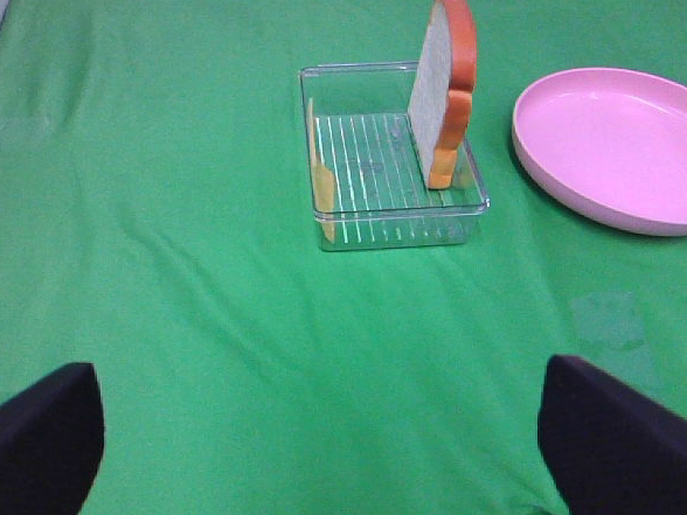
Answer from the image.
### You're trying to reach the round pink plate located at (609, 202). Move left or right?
right

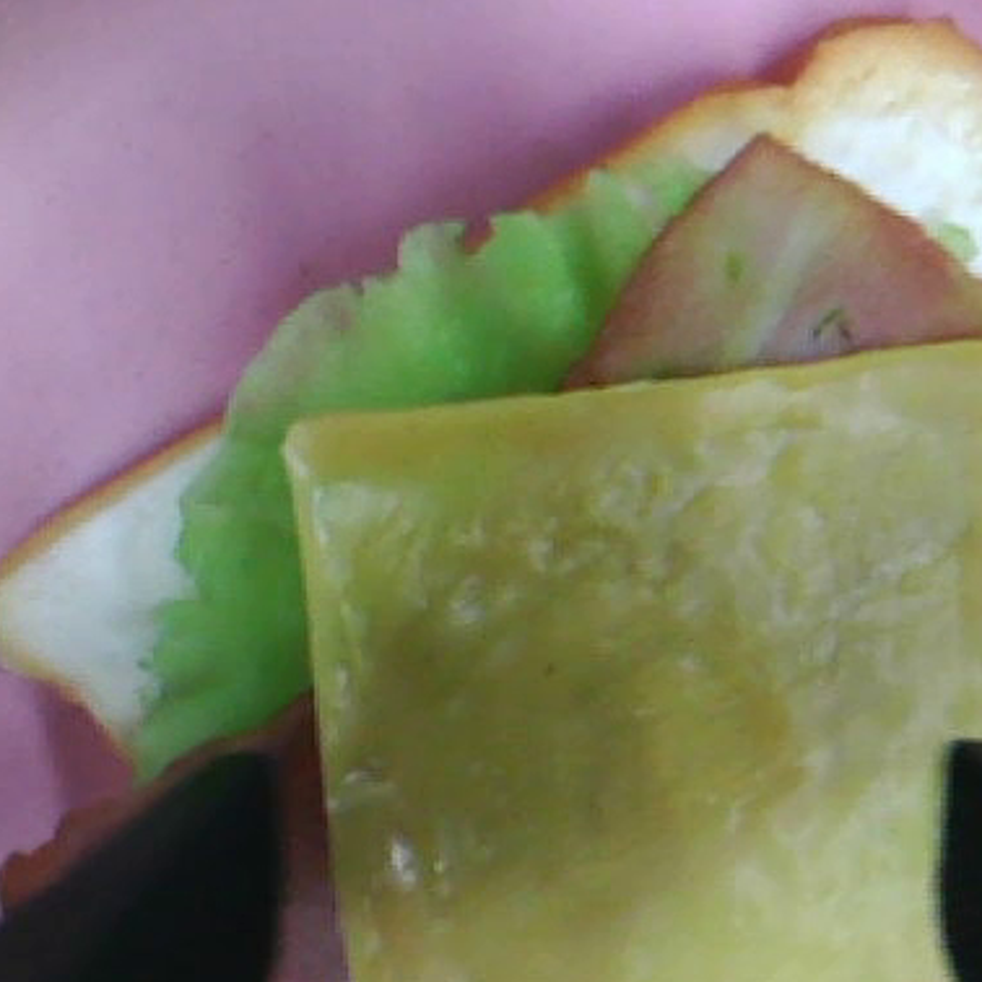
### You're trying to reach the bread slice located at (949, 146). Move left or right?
right

